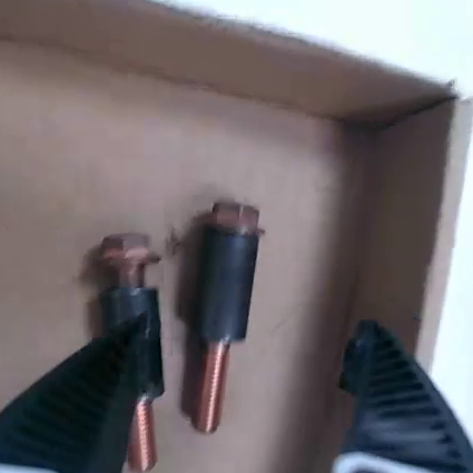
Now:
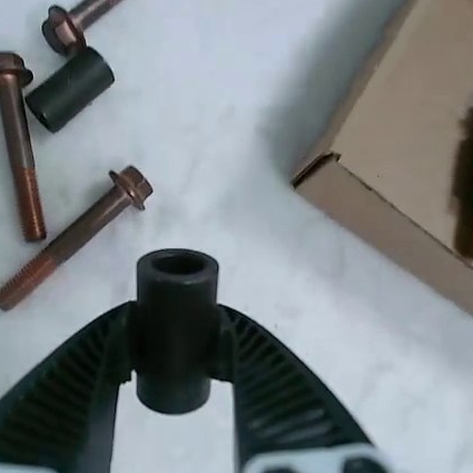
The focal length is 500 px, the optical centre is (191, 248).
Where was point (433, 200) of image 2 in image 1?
hidden
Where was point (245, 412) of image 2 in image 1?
on the gripper
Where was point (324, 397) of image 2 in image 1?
on the gripper
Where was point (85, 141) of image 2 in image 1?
out of view
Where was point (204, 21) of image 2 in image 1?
out of view
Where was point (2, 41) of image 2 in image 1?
out of view
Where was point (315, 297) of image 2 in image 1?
out of view
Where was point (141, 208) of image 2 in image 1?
out of view
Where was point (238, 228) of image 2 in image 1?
out of view
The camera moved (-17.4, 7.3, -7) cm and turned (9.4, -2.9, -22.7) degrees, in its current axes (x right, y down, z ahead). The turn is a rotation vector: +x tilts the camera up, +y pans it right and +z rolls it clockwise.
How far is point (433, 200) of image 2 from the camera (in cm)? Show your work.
Same point in image 1: hidden, so can't triangulate
Depth ≈ 22.8 cm
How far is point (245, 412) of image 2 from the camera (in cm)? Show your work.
Same point in image 1: it moves with the camera, so can't triangulate
Depth ≈ 9.3 cm
